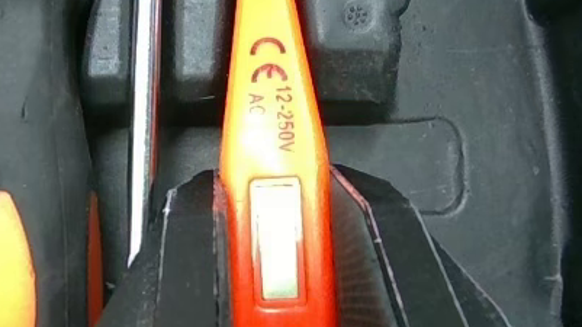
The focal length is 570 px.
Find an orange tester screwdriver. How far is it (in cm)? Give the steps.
Location: (270, 102)
Endpoints: (216, 177), (329, 170)
Size in the image = √((329 − 216)² + (177 − 170)²) = 113 px
True size ≈ 1.8 cm
Distance from the camera = focal length × true size ÷ size in the image = 570 × 1.8 ÷ 113 = 9.1 cm
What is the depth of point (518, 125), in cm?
11.4
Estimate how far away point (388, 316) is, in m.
0.06
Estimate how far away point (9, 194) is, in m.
0.08
